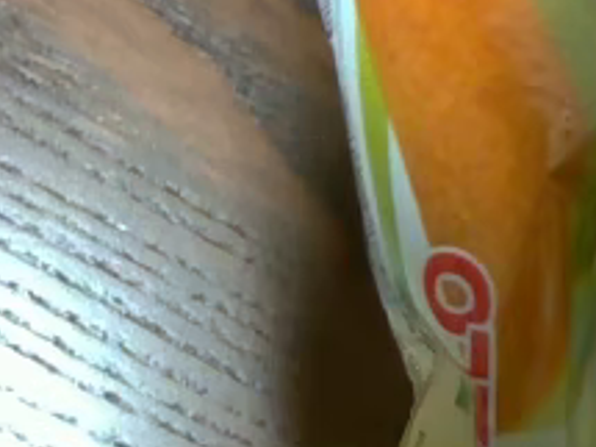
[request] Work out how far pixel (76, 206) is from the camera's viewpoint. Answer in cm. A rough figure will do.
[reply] 11 cm.
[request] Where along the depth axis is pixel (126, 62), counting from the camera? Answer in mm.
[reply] 110 mm.
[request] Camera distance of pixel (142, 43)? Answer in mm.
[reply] 109 mm.
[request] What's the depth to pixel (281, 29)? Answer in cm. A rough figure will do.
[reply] 11 cm.
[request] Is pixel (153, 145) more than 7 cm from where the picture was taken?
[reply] Yes.
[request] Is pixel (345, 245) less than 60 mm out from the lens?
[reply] No.
